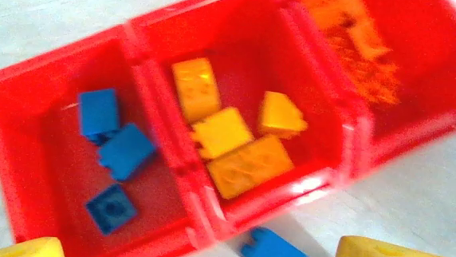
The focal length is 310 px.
After a horizontal flip of the picture, would the yellow brick at <196, 86> sit further to the right or left than the small blue lego at <99, 104>?
Answer:
left
Quick one, camera's view: which side of the small blue lego at <99, 104> is farther from the gripper, right or left?
Answer:
left
